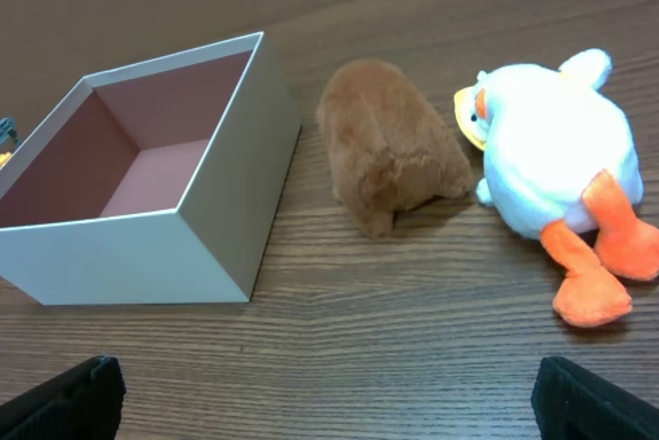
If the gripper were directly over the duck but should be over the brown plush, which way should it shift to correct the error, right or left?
Left
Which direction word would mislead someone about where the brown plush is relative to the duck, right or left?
Right
